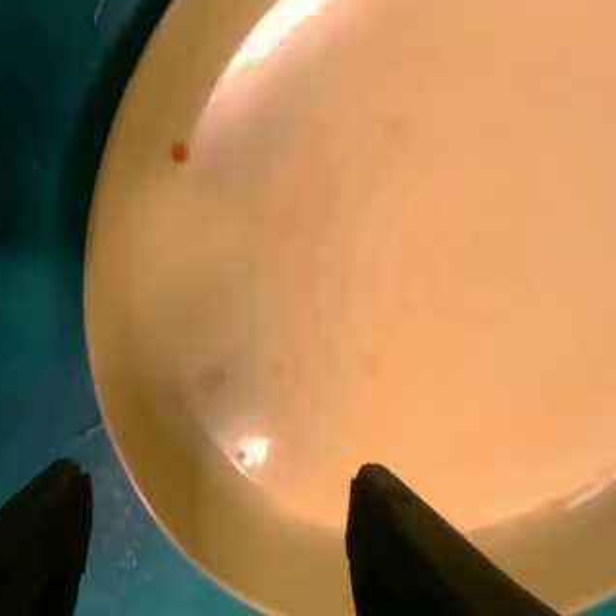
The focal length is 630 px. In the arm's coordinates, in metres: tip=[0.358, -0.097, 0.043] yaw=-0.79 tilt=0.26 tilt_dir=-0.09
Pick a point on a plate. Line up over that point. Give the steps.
Plate: pixel (459, 258)
Spot straight below the gripper: (176, 372)
Error right in the image: about 0.065 m
Error up in the image: about 0.023 m
Image right, in the arm's axes = (cos(yaw), sin(yaw)) = (cos(-0.79), sin(-0.79)) = (0.704, -0.710)
Image up, in the arm's axes = (-sin(yaw), cos(yaw)) = (0.710, 0.704)
Move = error right * image right + error up * image up = 0.065 * (0.704, -0.710) + 0.023 * (0.710, 0.704) = (0.062, -0.030) m
Target = tip + move = (0.358, -0.097) + (0.062, -0.030) = (0.420, -0.127) m
Distance to move = sqrt(0.062^2 + (-0.030)^2) = 0.069 m
Lined up to begin with (within 0.02 m)? 0.069 >= 0.02, so no
